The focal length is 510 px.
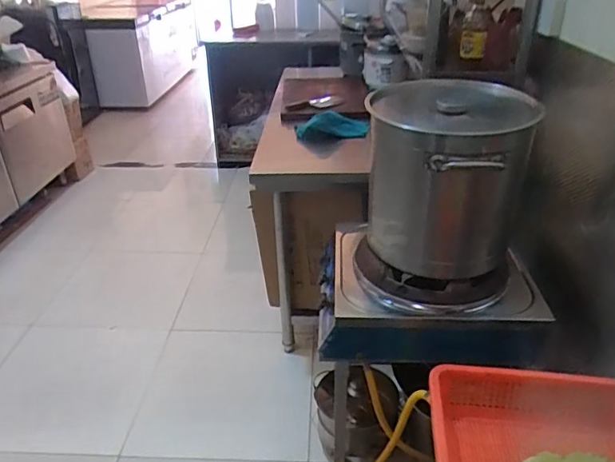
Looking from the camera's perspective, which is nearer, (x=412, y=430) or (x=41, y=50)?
(x=412, y=430)

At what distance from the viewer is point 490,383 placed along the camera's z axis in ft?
2.82

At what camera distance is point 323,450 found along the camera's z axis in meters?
1.53

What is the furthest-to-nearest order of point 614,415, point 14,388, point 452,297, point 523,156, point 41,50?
point 41,50, point 14,388, point 452,297, point 523,156, point 614,415

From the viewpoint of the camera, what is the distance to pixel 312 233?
164.0 cm

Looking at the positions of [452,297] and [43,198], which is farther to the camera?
[43,198]

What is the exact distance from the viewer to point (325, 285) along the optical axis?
126.0 cm

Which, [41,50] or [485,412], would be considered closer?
[485,412]

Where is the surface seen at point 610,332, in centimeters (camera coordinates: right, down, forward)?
(67.0, 22.5, 112.1)

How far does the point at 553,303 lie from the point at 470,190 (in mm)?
351

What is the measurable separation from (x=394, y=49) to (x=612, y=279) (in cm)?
135.9

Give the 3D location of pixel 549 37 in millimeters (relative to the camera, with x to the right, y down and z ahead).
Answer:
(576, -460, 1210)

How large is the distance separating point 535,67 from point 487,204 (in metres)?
0.44

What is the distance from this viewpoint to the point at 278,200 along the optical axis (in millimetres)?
1562

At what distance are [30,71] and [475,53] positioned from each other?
2.10m

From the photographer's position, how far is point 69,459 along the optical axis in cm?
153.0

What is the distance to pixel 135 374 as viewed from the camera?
1.86 m

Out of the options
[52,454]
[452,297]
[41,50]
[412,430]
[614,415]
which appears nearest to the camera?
[614,415]

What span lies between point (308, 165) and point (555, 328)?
99.8 cm

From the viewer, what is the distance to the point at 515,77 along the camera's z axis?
1.32 meters

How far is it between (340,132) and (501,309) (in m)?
0.92

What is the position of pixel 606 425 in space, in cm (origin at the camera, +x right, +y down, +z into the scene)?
(47.6, 30.9, 80.6)

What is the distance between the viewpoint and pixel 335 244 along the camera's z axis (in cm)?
136.4
